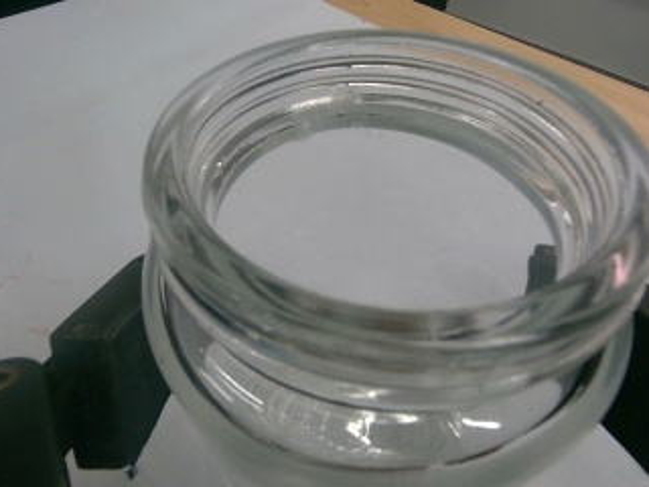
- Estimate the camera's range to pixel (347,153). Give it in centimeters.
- 24.6 centimeters
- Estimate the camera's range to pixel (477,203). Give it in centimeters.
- 22.3 centimeters
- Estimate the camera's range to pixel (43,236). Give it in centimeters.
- 19.9 centimeters
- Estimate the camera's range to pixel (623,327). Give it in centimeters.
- 7.5 centimeters
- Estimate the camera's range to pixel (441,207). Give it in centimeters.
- 22.1 centimeters
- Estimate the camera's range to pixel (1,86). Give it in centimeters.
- 27.8 centimeters
